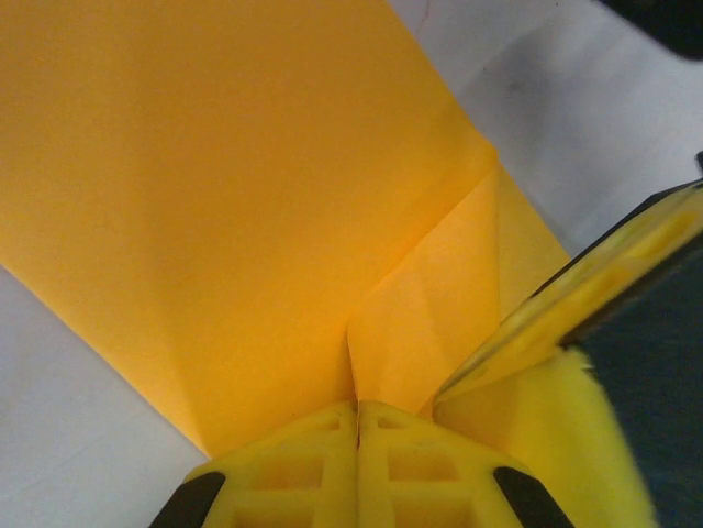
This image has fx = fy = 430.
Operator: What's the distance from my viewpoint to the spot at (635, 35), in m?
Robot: I'd estimate 0.14 metres.
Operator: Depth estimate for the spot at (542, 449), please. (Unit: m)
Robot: About 0.06 metres.
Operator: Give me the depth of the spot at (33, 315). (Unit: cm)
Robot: Its depth is about 8 centimetres.
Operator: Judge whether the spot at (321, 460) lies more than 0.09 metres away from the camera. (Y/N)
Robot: N.
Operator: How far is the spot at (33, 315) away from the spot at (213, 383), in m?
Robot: The distance is about 0.03 metres.
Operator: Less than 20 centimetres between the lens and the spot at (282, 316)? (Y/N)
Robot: Y.
